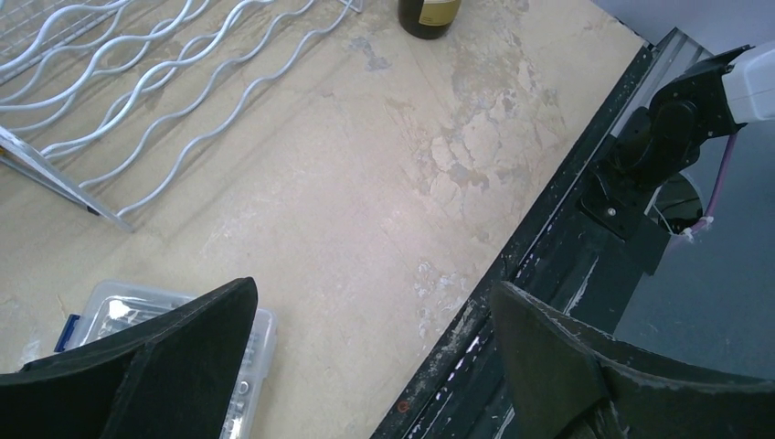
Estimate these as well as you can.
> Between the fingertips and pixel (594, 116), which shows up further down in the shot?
The fingertips.
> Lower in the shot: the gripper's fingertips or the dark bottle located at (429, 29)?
The gripper's fingertips.
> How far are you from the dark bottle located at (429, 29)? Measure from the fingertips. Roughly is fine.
0.44 m.
